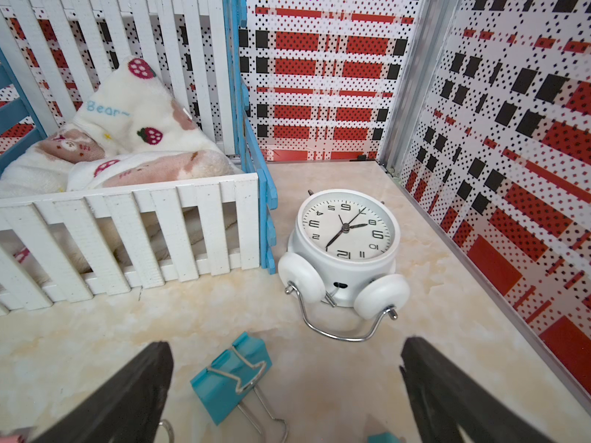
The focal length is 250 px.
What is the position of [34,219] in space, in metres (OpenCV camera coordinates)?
(-0.186, -0.001, 0.167)

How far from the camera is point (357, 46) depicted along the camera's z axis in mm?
410

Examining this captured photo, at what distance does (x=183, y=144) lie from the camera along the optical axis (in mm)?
363

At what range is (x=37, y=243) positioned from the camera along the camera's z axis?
177 millimetres

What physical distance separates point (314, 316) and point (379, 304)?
59 millimetres

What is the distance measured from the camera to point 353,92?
450 mm

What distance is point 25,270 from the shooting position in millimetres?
188

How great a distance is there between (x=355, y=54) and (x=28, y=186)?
481 millimetres

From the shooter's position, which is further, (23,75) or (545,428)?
(23,75)

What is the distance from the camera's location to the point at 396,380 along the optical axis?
0.650ft

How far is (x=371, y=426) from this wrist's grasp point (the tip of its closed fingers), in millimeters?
126

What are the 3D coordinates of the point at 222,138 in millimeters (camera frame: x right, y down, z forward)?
(-129, -137, 432)

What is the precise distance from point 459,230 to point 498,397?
24.9 cm

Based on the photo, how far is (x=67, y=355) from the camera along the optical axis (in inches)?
7.36

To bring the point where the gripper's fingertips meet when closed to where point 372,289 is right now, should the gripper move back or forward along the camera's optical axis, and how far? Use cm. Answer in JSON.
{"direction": "forward", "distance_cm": 10.9}

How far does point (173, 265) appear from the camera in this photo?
0.230 meters

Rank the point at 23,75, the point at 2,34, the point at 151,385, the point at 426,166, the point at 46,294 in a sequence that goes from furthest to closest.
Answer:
the point at 426,166
the point at 23,75
the point at 2,34
the point at 46,294
the point at 151,385

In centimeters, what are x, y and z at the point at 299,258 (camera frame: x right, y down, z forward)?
(0.3, 2.9, 21.0)

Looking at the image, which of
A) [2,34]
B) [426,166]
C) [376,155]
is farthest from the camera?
[376,155]

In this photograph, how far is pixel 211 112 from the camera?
1.326ft

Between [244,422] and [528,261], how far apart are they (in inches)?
13.48

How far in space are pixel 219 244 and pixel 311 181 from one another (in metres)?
0.224

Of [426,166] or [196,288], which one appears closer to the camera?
[196,288]

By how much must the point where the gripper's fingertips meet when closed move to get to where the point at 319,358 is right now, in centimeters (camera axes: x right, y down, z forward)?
(2.3, 5.4, 10.9)

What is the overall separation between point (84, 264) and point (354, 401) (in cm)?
24.6

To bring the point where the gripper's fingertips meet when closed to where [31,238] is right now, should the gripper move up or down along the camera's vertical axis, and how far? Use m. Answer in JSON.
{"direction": "up", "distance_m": 0.038}
